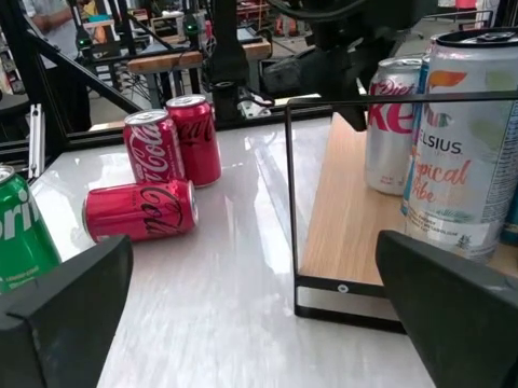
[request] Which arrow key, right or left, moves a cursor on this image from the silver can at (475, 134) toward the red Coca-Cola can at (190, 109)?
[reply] left
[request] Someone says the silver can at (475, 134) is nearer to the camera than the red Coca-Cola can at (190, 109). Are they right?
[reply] yes
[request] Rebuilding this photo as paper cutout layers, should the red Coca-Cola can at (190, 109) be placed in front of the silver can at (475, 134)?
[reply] no
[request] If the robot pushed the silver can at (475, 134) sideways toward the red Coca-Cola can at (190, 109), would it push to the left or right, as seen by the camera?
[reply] left
